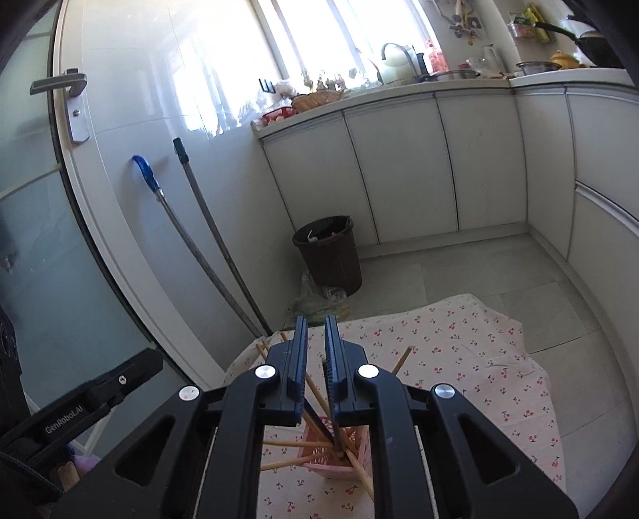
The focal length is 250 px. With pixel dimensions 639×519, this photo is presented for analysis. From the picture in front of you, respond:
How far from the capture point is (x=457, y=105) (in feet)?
2.418

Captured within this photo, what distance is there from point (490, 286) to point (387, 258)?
543 millimetres

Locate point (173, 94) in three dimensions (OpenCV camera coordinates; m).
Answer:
(-0.456, -0.545, 0.552)

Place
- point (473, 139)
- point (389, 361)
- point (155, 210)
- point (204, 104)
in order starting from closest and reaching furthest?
point (389, 361) → point (155, 210) → point (204, 104) → point (473, 139)

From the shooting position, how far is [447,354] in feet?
1.211

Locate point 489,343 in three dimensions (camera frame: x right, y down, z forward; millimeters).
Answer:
(311, 143, 342)

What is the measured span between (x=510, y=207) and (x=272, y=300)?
1194 millimetres

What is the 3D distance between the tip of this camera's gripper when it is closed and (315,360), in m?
0.379

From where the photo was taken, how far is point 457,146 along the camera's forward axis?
835 mm

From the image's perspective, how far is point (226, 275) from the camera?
75.8 cm

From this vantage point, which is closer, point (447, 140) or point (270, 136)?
point (447, 140)

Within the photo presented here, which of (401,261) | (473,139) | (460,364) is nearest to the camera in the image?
(460,364)

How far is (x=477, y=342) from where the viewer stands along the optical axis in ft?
1.186

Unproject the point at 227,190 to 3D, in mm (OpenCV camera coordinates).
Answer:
(-312, -261, 806)

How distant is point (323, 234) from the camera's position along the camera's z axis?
3.707 feet

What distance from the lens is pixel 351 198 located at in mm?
1095

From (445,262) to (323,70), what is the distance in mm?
1416

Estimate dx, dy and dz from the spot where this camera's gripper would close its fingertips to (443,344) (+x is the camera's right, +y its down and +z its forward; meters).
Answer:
(0.234, 0.112, 0.262)

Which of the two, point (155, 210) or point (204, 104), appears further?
point (204, 104)

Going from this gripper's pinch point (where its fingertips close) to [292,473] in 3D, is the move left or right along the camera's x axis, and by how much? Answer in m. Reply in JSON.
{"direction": "left", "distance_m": 0.035}

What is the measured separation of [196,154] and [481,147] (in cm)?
112.0

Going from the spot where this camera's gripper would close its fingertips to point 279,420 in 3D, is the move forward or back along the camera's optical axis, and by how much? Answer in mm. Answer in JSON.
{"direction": "back", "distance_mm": 68}

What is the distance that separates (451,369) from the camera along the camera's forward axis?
34.1 centimetres

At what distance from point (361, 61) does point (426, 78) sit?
0.532 meters

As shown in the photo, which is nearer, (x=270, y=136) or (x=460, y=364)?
(x=460, y=364)

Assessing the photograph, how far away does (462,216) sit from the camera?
99.3cm

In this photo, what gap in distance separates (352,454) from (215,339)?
556 millimetres
